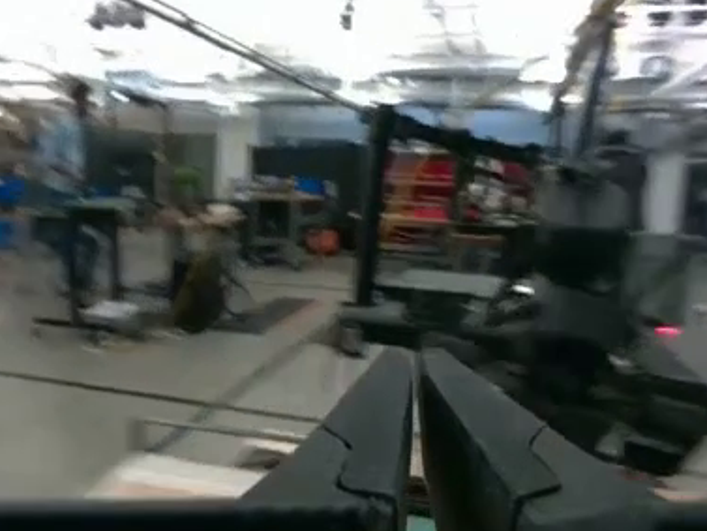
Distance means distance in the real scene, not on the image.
The segment joining the point at [83, 91] and the point at [85, 214] has a length of 1.79 m.
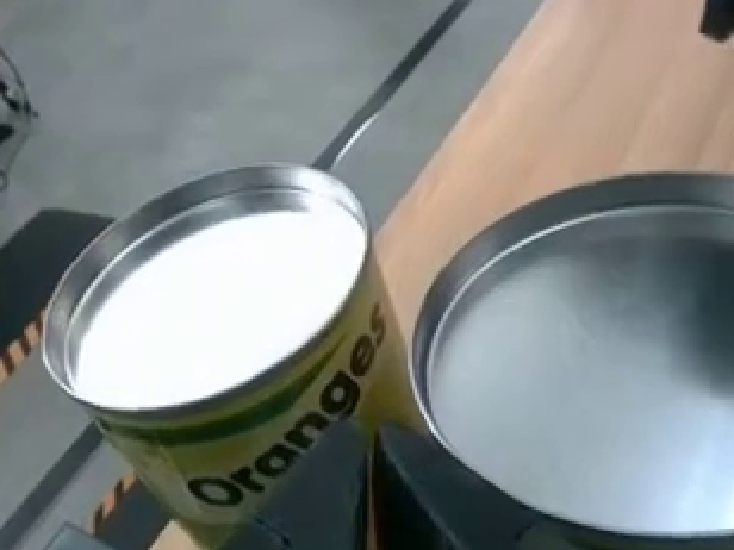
The segment joining the point at [122, 332] and the point at [5, 10] has a length of 4.59 m.
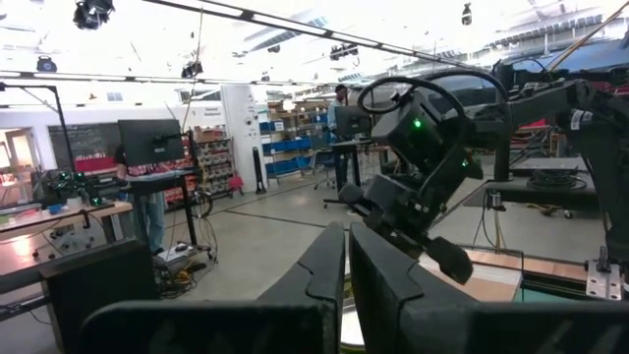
The segment joining the point at [57, 79] and the point at [155, 292] has a length of 4.17 m.
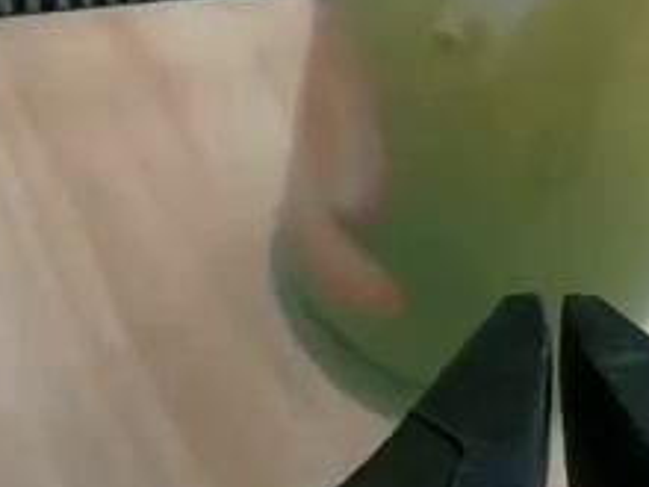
The segment joining the point at [63, 370] and the point at [87, 249] has a length of 0.02 m.
